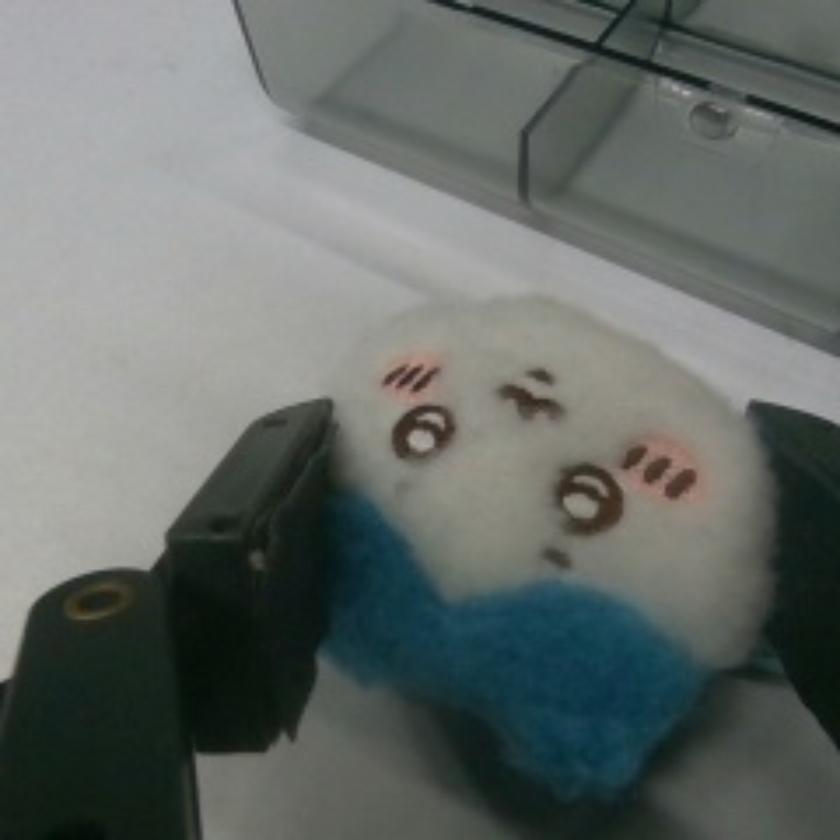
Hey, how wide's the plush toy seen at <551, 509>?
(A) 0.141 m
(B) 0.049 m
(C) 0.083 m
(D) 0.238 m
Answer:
(B) 0.049 m
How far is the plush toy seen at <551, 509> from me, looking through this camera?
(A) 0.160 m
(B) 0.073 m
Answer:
(B) 0.073 m
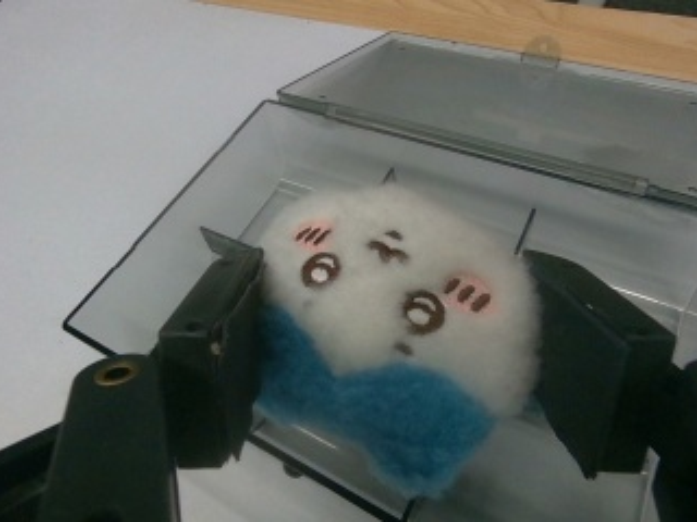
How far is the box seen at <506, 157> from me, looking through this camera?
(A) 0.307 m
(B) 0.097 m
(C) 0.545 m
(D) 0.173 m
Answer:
(D) 0.173 m
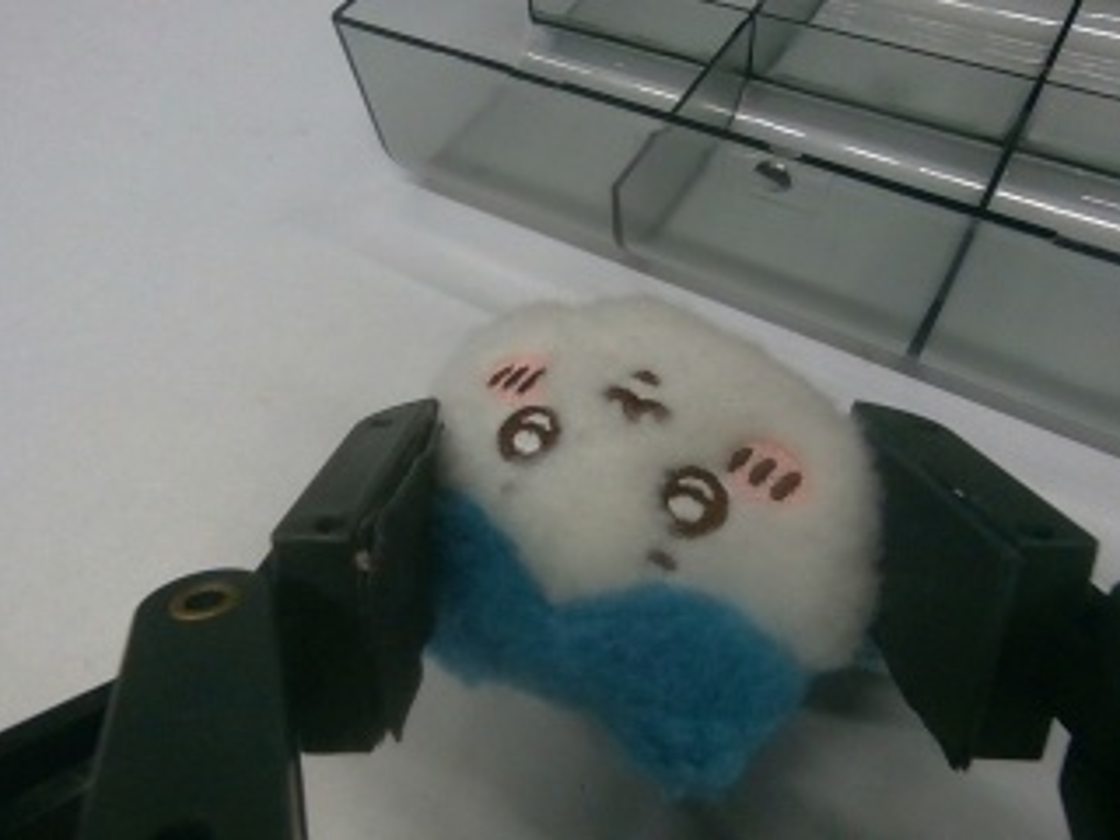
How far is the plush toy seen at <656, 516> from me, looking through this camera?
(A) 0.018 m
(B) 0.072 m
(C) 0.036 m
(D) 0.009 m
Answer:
(B) 0.072 m
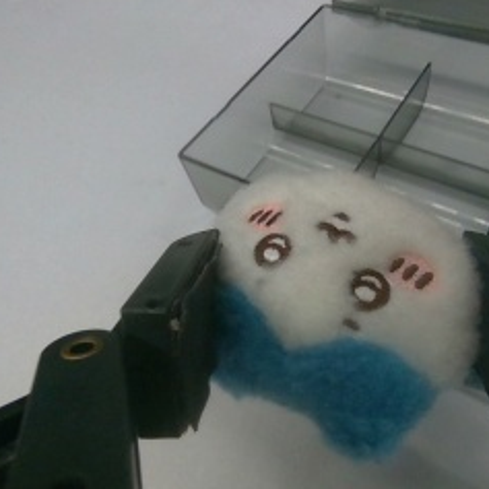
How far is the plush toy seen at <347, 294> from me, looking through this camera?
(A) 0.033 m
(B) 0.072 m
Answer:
(B) 0.072 m
